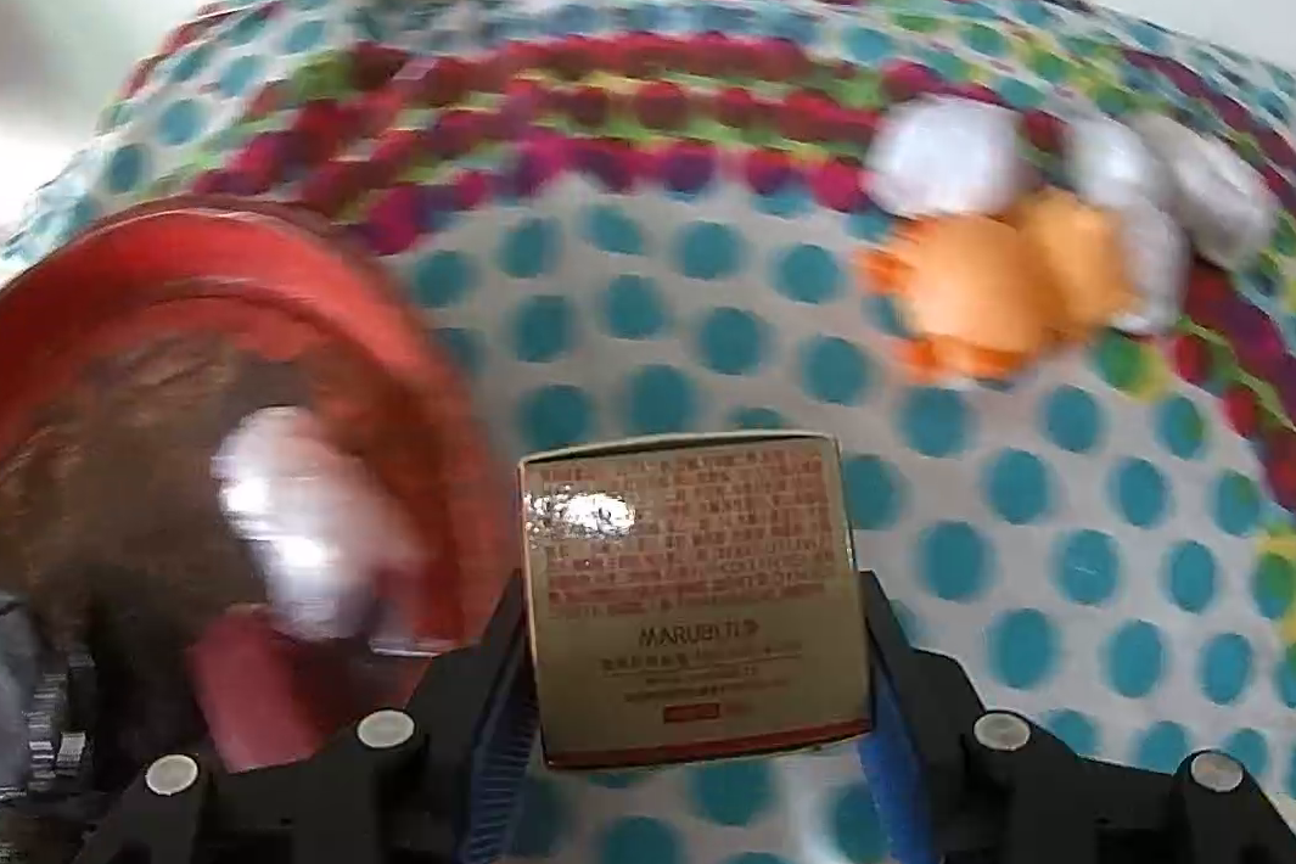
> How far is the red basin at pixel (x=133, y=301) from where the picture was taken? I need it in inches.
It's 9.9 in away.
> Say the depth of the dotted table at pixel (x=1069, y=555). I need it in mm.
208 mm or so.
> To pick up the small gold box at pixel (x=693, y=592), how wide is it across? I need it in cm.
My estimate is 4.4 cm.
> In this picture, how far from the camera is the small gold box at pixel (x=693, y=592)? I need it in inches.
It's about 3.7 in away.
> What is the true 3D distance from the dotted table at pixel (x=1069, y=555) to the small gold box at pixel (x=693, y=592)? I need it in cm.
Estimated: 16.6 cm.
